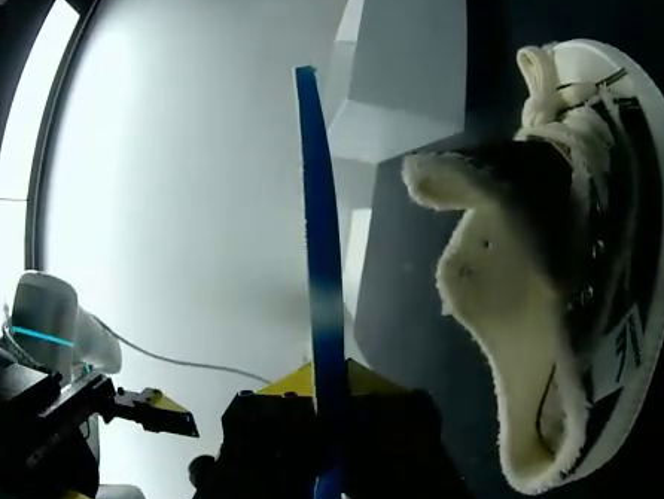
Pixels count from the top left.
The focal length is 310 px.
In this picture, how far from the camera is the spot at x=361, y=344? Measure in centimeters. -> 64.9 cm
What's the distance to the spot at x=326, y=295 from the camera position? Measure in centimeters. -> 8.2 cm
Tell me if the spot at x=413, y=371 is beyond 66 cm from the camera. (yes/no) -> no
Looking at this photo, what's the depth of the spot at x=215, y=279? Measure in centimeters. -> 148.0 cm
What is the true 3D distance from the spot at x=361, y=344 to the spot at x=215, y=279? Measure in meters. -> 1.050 m
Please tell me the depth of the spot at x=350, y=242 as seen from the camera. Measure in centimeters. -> 150.8 cm
